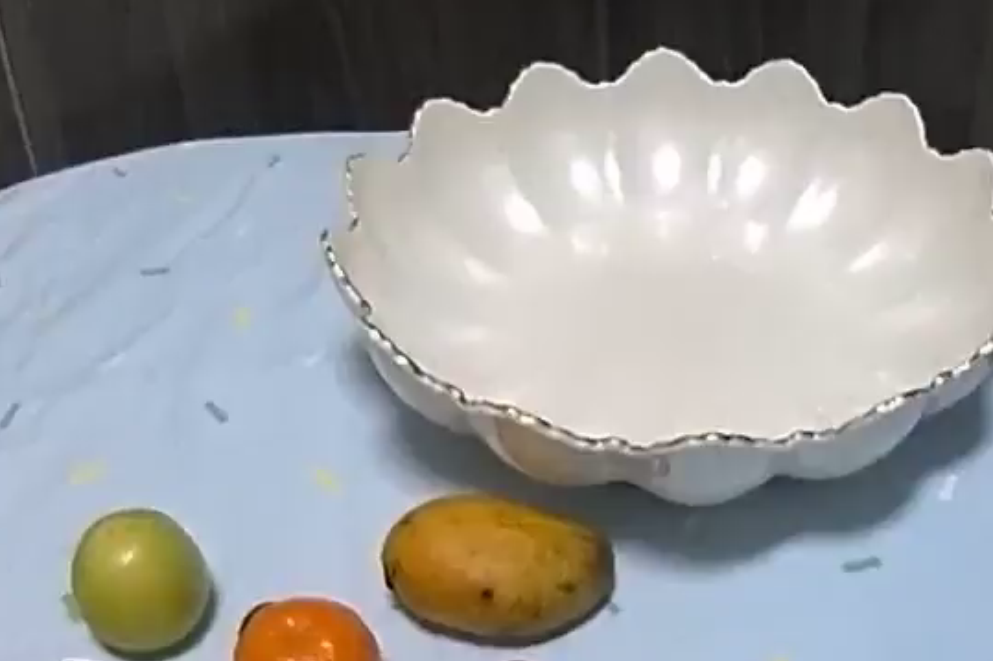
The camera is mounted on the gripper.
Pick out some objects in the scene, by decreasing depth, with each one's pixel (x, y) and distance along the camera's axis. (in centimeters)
- yellow mango: [474, 566]; 35.4 cm
- green apple: [139, 582]; 34.1 cm

